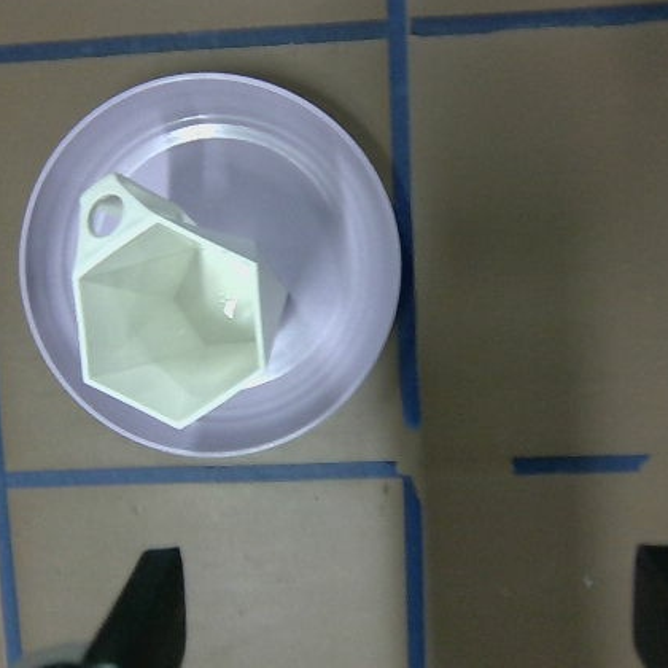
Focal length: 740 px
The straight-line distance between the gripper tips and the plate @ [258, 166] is twenty-seven centimetres.
